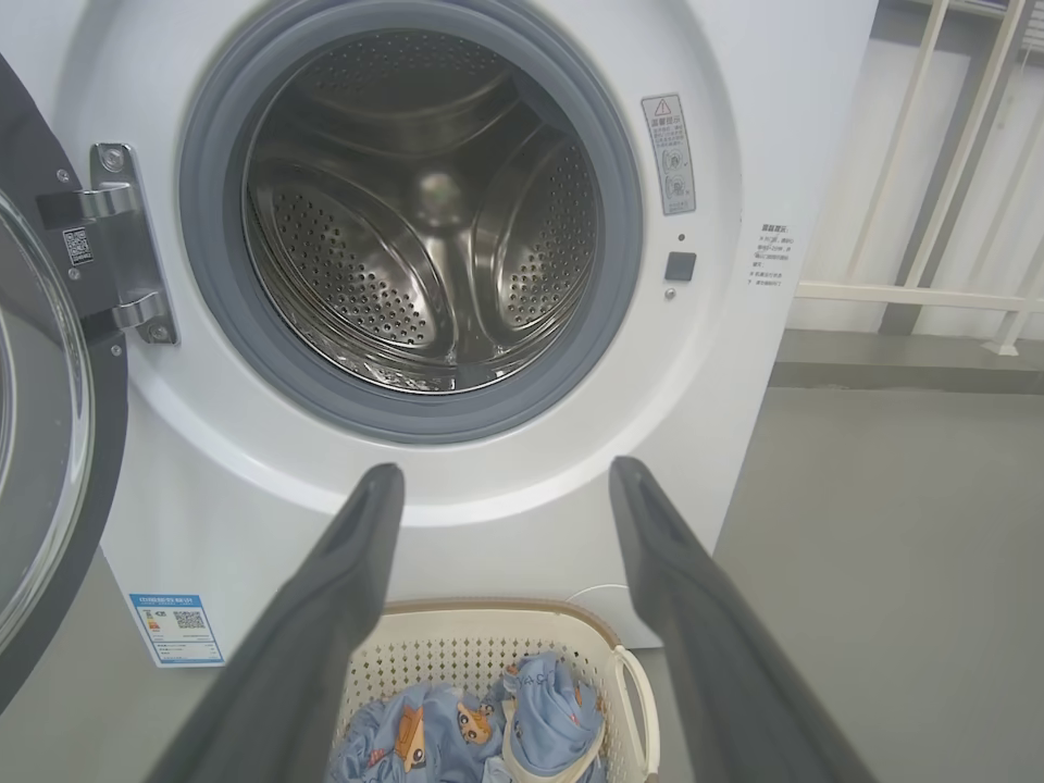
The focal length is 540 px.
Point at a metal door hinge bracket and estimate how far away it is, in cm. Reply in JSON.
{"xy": [102, 208], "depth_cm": 32.2}
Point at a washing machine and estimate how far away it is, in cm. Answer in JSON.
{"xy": [262, 246], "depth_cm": 43.6}
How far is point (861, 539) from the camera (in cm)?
78.6
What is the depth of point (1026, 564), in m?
0.750
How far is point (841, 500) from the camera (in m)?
0.870
